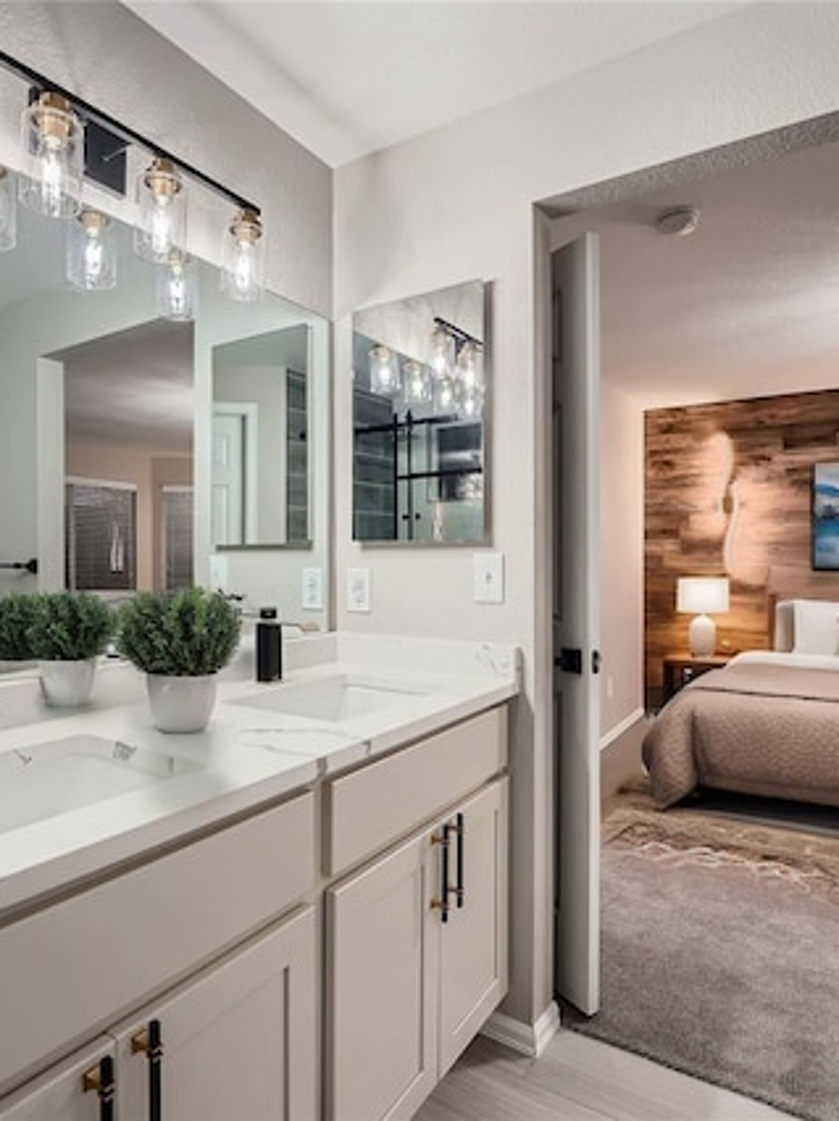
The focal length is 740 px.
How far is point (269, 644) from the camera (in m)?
1.907
